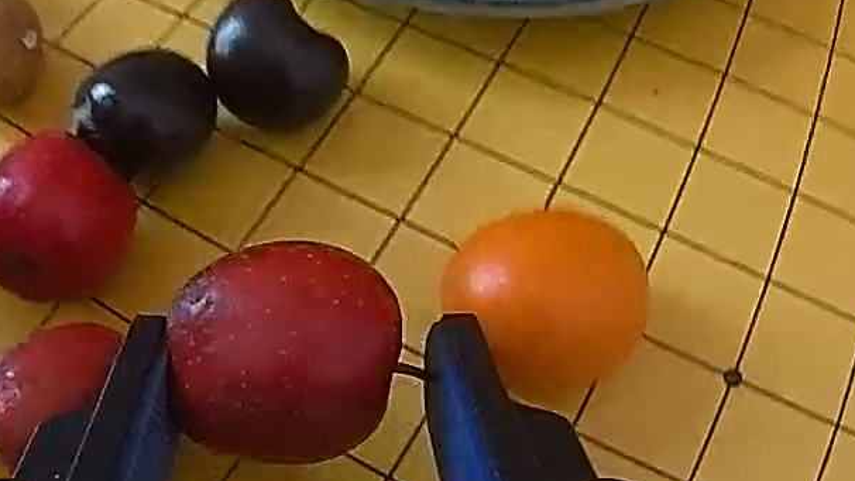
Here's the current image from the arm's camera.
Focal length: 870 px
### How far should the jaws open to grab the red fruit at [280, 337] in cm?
3cm

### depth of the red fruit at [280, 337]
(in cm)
10cm

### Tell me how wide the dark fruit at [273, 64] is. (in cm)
3cm

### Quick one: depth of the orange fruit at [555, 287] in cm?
13cm

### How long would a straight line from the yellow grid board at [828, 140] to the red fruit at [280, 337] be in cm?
14cm

